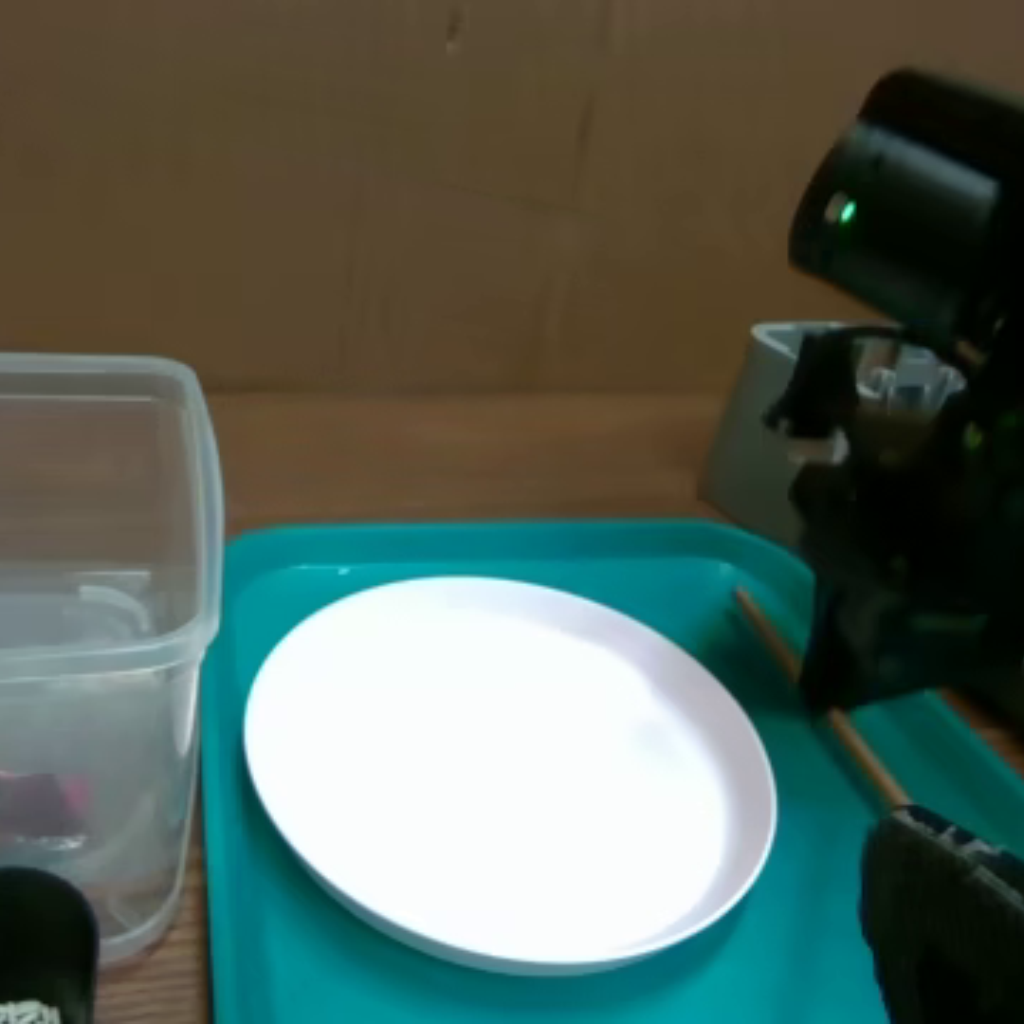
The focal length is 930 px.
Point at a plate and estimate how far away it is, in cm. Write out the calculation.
Location: (510, 766)
Edge pixels: (250, 690), (763, 861)
Apparent size = sqrt((763 - 250)^2 + (861 - 690)^2) = 541 px
Physical size ≈ 18.1 cm
Depth = focal length * physical size / apparent size = 930 * 18.1 / 541 = 31.1 cm
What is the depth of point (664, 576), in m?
0.469
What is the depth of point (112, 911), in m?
0.253
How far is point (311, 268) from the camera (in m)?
0.582
